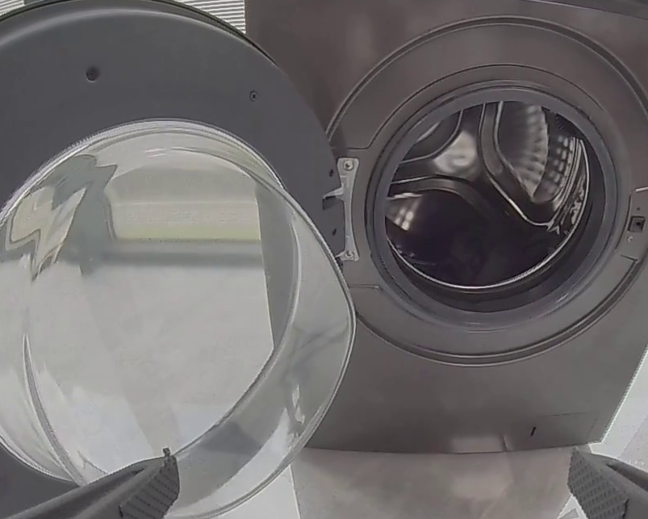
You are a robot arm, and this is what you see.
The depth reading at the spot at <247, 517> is 61 centimetres.
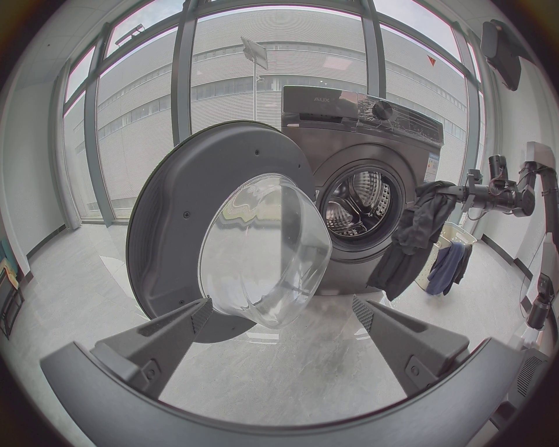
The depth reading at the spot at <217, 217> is 18 centimetres.
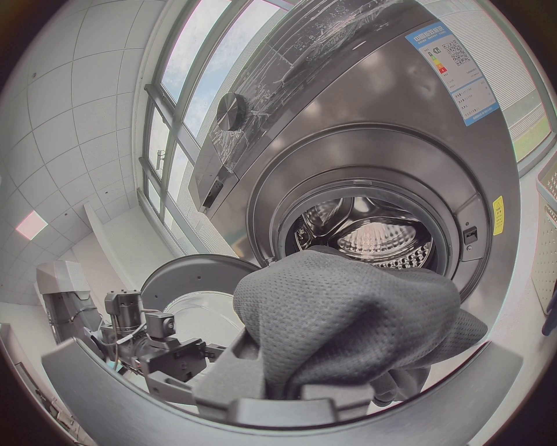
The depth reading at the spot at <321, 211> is 55 centimetres.
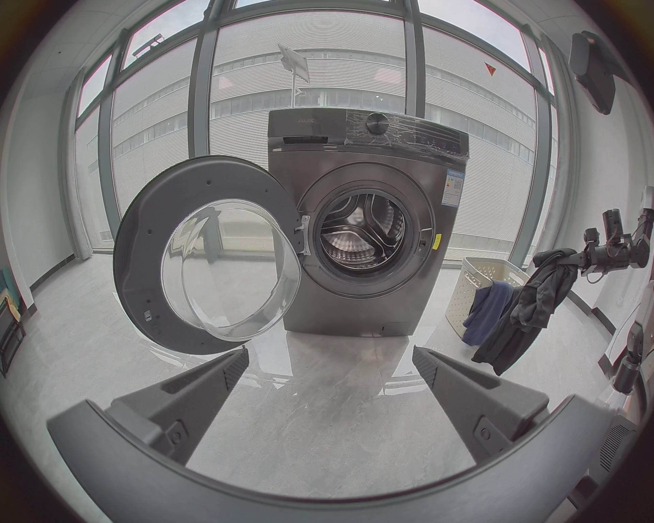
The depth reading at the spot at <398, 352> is 68 centimetres.
